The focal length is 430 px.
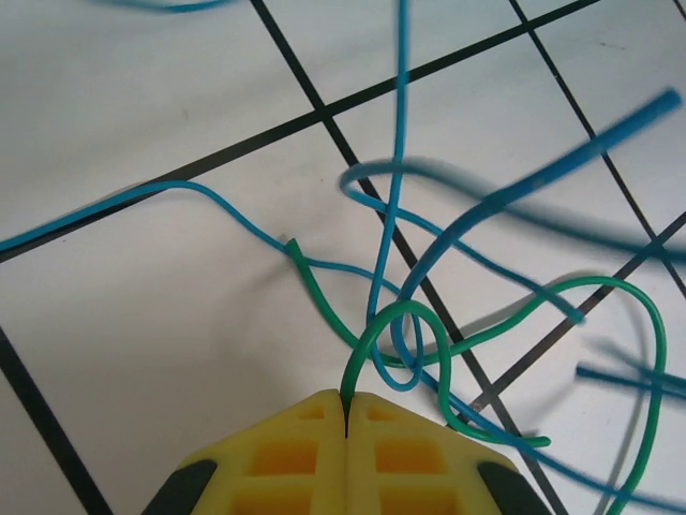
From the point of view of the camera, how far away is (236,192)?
4.56 inches

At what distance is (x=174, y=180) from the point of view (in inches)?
4.36

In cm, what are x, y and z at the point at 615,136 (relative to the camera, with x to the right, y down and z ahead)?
(11.1, -5.0, 16.9)

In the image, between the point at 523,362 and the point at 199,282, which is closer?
the point at 199,282

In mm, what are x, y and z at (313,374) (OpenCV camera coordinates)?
(-7, 31, 113)

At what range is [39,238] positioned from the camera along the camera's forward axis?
3.88 inches

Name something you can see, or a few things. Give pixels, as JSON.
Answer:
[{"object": "green cable", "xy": [447, 366]}]

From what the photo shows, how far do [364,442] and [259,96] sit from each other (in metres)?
0.10

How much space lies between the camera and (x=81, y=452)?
0.307ft

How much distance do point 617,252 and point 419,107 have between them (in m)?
0.09

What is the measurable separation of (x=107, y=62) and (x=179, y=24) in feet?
0.08

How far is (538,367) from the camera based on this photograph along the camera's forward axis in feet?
0.45

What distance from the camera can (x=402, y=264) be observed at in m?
0.13

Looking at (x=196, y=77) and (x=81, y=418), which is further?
(x=196, y=77)

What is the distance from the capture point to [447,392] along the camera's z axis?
0.385ft

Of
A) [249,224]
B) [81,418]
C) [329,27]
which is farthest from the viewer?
[329,27]

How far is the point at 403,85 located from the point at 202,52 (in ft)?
0.21

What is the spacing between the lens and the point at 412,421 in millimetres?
78
